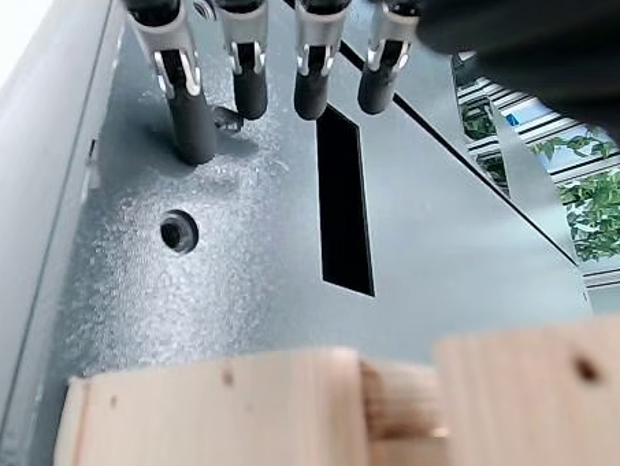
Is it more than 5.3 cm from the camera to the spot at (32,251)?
Yes.
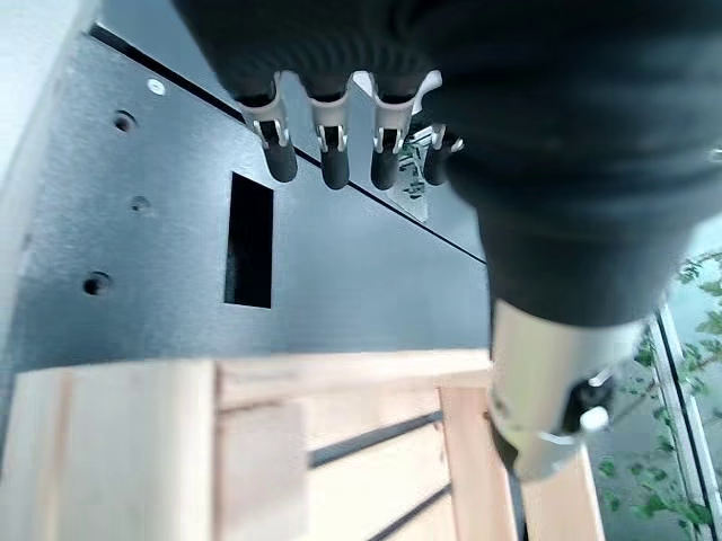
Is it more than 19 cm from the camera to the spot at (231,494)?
No.
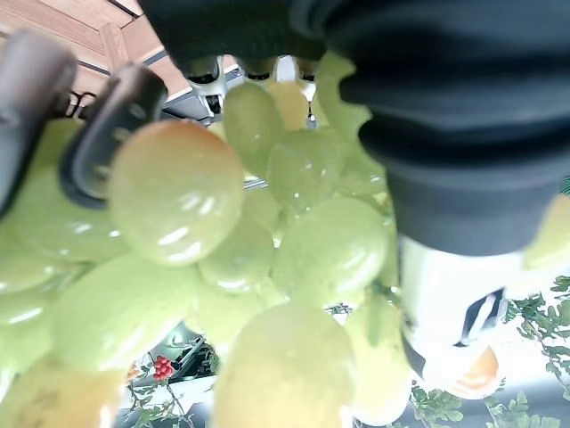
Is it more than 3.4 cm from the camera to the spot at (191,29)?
Yes.
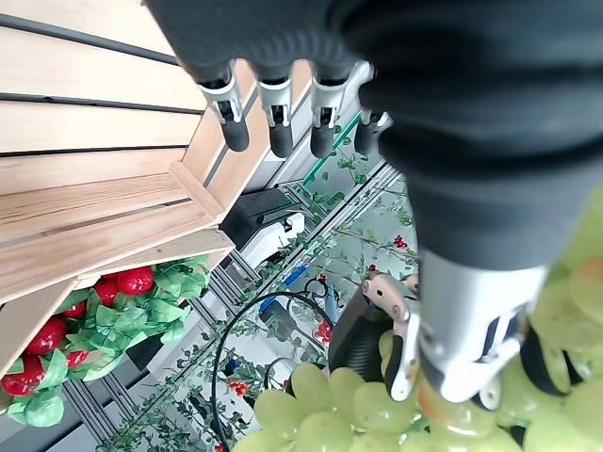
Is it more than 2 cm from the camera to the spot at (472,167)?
Yes.
